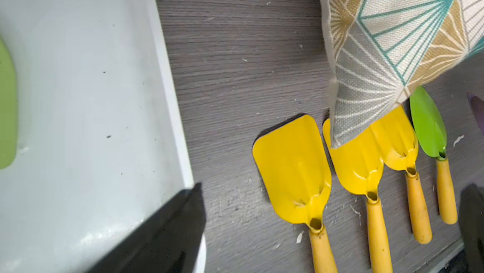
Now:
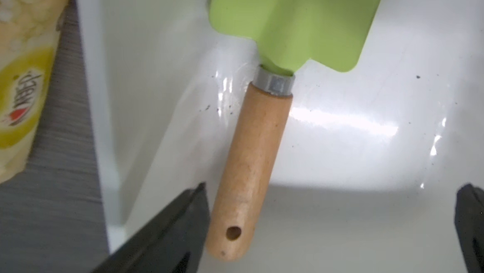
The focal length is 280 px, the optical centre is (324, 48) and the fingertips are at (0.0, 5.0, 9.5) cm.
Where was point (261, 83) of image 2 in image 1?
out of view
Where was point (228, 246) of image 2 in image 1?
out of view
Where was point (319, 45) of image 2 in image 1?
out of view
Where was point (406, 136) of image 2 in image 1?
[127, 185]
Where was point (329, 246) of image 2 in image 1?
out of view
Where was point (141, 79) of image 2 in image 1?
out of view
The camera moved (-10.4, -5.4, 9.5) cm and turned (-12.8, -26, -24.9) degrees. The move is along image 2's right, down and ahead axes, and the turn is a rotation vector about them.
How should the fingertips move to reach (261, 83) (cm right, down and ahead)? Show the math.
Match in image 1: out of view, so can't triangulate
Estimated depth: about 12.7 cm
Right of the camera = (x - centre x) * depth / focal length = (261 - 324) * 12.7 / 280 = -2.9 cm
Down from the camera = (y - centre y) * depth / focal length = (83 - 48) * 12.7 / 280 = 1.6 cm
Offset = (right, down, depth) - fingertips = (-2.9, 1.6, 12.7) - (0.0, 5.0, 9.5) = (-2.9, -3.4, 3.2) cm
Between the fingers? no
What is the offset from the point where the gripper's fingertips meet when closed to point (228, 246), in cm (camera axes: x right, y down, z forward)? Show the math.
Match in image 1: out of view, so can't triangulate
Estimated depth: about 12.8 cm
Right of the camera: about -4.5 cm
Down from the camera: about 8.5 cm
Offset = (right, down, depth) - fingertips = (-4.5, 8.5, 12.8) - (0.0, 5.0, 9.5) = (-4.5, 3.5, 3.3) cm
Between the fingers? no
